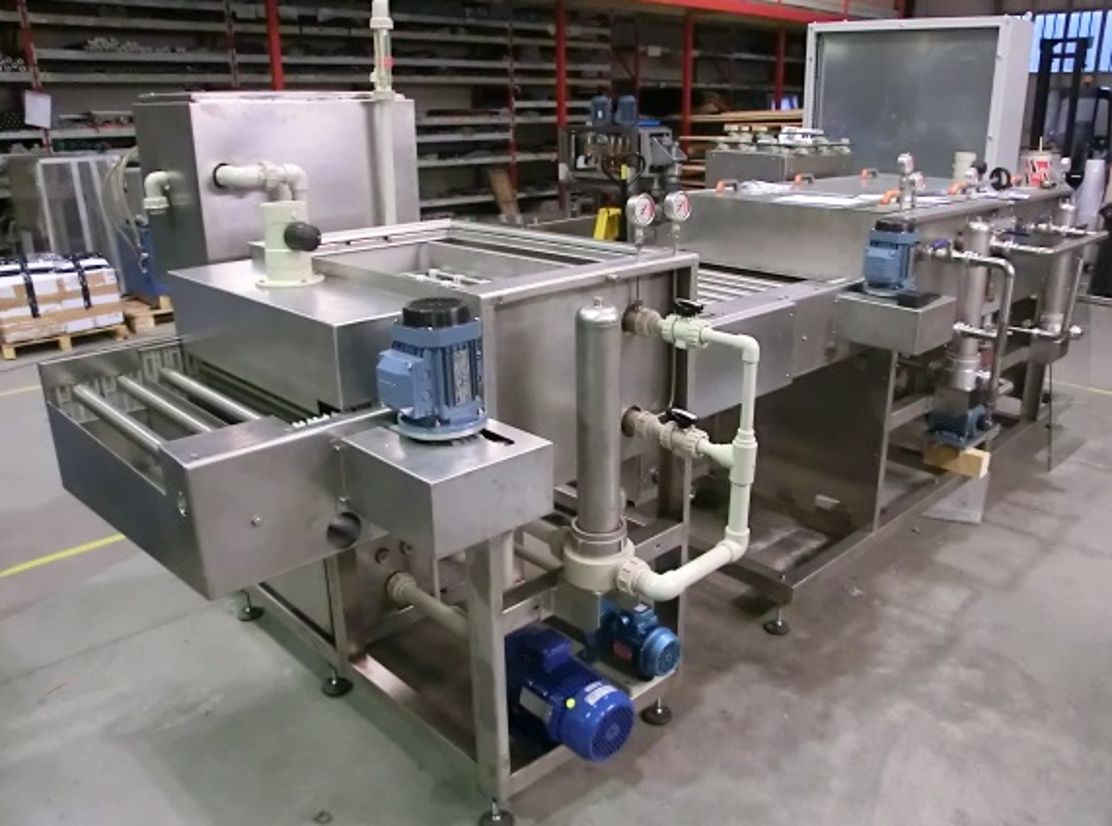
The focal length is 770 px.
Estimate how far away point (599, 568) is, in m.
1.610
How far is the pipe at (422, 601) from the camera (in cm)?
225.3
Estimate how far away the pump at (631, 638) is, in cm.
218.9
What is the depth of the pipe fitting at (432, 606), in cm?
225.3
